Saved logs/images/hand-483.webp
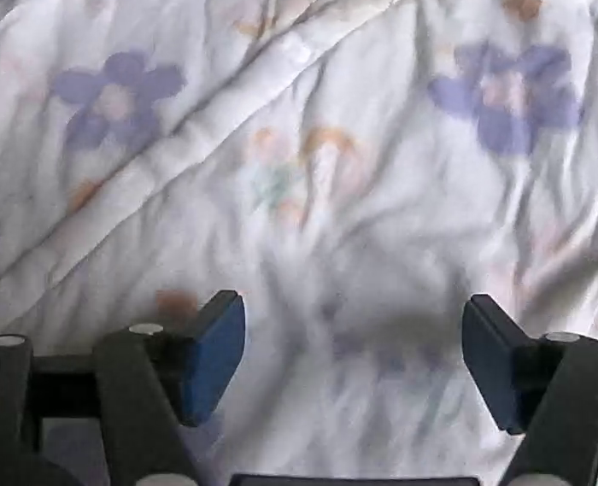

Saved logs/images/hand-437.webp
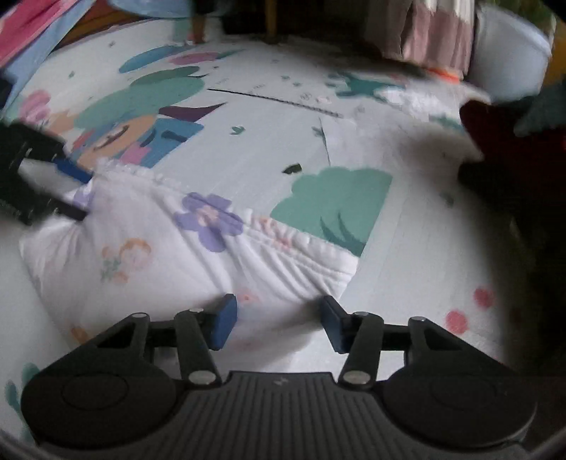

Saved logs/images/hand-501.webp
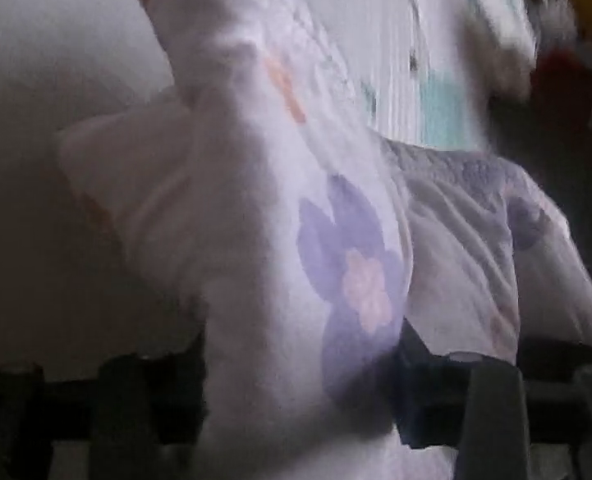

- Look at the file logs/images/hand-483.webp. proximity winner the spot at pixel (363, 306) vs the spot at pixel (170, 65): the spot at pixel (363, 306)
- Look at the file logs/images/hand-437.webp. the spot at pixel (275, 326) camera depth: 0.136 m
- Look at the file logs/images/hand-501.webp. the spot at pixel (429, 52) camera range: 0.529 m
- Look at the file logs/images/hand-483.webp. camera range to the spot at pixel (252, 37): 0.235 m
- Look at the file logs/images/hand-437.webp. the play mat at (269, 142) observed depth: 0.324 m
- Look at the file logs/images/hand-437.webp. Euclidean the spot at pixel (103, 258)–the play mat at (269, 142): 0.248 m
